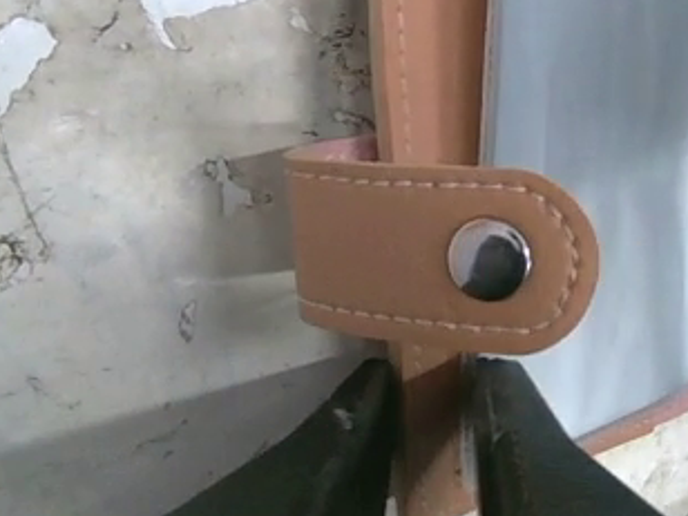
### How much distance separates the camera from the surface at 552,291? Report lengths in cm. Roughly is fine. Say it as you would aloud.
Twelve centimetres.

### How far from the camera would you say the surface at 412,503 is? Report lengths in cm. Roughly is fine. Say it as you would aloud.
Fifteen centimetres.

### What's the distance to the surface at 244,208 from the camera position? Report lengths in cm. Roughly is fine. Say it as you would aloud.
Fourteen centimetres.

